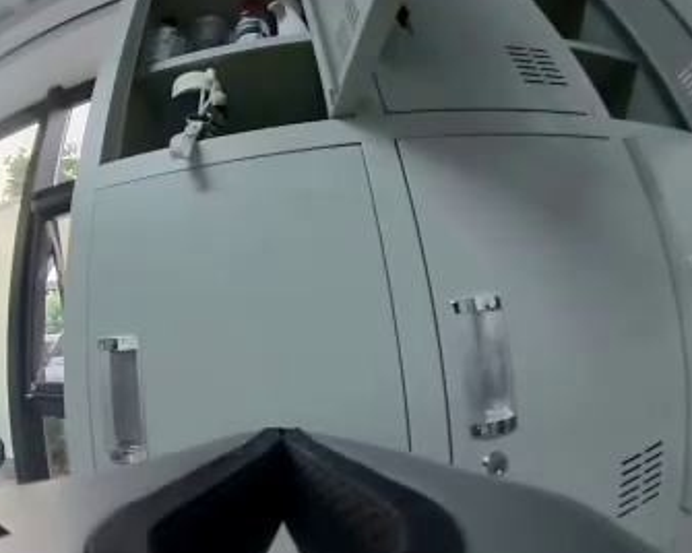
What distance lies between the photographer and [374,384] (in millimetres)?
222

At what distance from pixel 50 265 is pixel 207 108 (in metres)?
1.264

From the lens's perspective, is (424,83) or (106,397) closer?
(106,397)

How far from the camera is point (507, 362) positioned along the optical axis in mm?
233

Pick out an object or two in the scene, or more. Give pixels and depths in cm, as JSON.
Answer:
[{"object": "cup", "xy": [197, 104], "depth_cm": 31.2}]

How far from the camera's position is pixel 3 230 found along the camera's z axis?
2.928ft

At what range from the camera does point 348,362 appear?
224 millimetres

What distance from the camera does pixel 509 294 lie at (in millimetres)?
245

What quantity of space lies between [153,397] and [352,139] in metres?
0.274

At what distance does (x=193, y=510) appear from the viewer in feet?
0.181

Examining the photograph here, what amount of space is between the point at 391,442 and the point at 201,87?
420 millimetres

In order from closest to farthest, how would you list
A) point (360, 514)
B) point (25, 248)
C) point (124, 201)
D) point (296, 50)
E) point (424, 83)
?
point (360, 514), point (124, 201), point (424, 83), point (296, 50), point (25, 248)

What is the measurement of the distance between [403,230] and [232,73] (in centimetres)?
35.7

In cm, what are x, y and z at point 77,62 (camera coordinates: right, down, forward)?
(-123.8, -106.3, 96.8)

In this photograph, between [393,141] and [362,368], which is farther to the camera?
[393,141]

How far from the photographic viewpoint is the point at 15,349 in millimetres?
750

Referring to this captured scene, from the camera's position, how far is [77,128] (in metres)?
1.095

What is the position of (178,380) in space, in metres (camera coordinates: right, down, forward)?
(-0.126, 0.082, 0.209)
